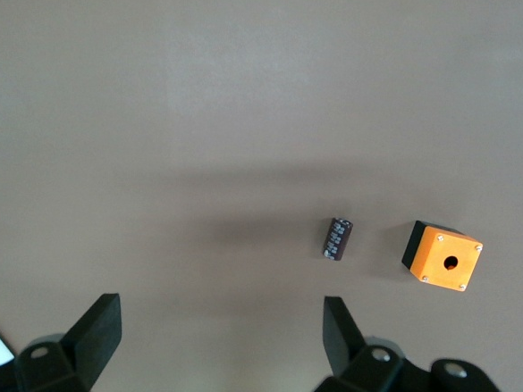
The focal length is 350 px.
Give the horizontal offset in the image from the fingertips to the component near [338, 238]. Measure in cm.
15.4 cm to the right
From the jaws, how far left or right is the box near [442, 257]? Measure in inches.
11.7 in to the right
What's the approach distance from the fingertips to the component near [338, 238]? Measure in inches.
14.1 in
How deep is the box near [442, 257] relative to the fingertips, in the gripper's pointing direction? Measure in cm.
32.4 cm
